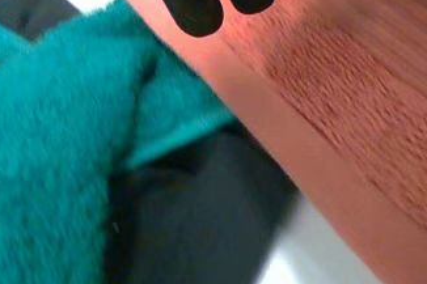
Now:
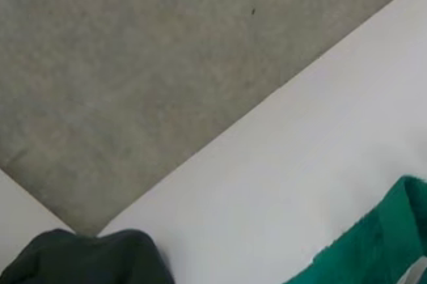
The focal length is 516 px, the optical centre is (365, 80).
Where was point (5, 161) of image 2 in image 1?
out of view
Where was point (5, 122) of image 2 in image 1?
out of view
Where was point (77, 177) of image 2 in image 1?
out of view
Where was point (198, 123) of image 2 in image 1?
out of view
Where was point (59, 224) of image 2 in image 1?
out of view
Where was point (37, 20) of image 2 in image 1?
out of view
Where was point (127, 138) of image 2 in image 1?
out of view
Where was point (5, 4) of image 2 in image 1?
out of view
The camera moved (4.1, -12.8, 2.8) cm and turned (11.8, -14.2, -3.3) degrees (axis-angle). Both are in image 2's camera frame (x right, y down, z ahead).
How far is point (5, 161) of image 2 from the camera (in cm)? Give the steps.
Match in image 1: out of view, so can't triangulate
Estimated depth ≈ 62.6 cm
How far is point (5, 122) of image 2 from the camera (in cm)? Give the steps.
Match in image 1: out of view, so can't triangulate
Estimated depth ≈ 61.5 cm
